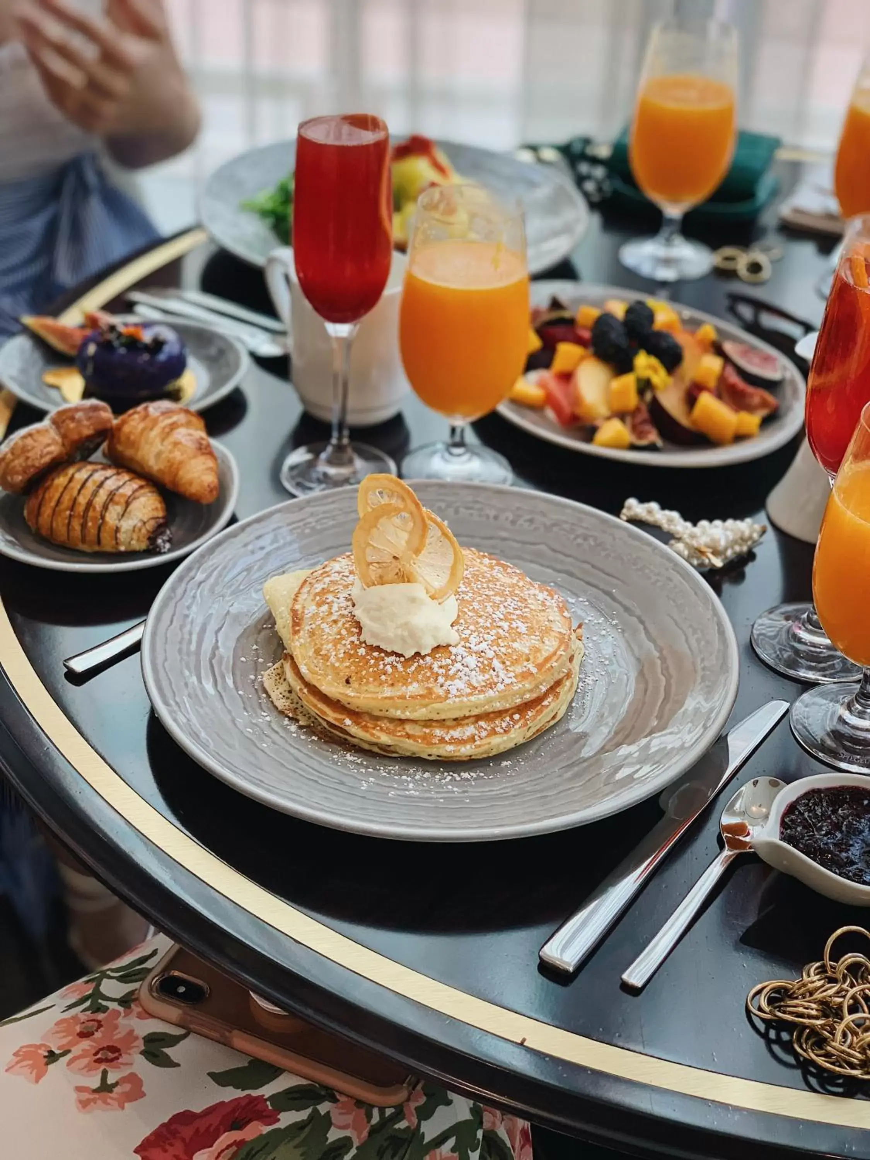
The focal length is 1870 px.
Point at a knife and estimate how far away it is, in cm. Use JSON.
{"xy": [658, 840], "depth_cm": 83.1}
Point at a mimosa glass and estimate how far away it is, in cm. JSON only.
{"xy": [340, 273], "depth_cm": 104.7}
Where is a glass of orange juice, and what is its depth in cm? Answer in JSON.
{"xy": [464, 321], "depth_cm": 106.3}
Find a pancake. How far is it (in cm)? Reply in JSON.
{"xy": [425, 732], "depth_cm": 85.5}
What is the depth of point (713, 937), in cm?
79.7
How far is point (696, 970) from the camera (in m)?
0.784
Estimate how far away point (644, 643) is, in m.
0.928
